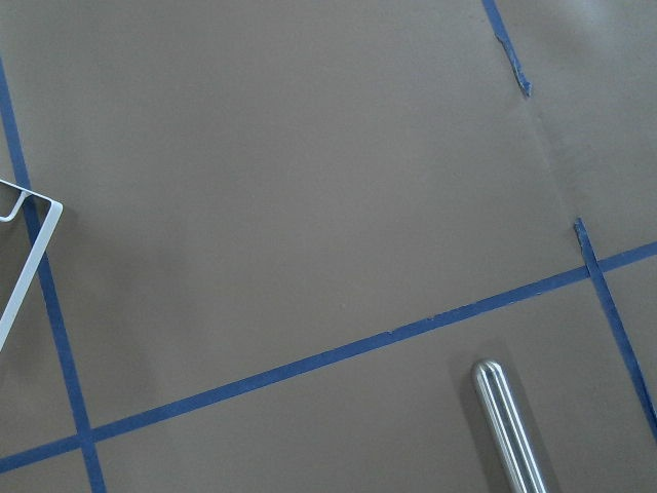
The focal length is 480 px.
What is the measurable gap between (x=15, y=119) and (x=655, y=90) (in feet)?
1.70

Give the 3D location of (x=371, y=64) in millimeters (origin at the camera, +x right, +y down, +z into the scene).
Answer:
(34, -151, 390)

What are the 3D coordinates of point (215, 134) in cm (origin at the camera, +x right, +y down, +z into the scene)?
(-9.0, -9.1, 37.9)

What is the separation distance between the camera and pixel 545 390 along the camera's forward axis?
0.36m

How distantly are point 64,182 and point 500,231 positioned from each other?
342 mm

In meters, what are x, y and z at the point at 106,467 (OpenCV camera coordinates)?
(-0.161, 0.157, 0.343)

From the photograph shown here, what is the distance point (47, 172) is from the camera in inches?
14.65

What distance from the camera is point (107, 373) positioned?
352mm

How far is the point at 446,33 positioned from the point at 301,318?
0.860 ft

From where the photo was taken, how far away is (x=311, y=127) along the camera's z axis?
1.252 feet

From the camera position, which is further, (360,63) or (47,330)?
(360,63)

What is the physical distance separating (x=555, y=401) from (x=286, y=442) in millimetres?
202

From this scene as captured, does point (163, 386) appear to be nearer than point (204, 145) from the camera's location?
Yes

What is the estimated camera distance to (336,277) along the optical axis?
1.198ft

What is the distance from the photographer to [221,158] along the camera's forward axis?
0.38 meters

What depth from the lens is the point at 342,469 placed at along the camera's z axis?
346mm

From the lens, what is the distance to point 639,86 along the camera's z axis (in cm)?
39.2

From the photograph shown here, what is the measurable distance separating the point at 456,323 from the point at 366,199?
11.7 centimetres

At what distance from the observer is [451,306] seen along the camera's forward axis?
14.33 inches

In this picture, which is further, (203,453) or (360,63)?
(360,63)

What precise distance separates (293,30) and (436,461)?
35.5 centimetres
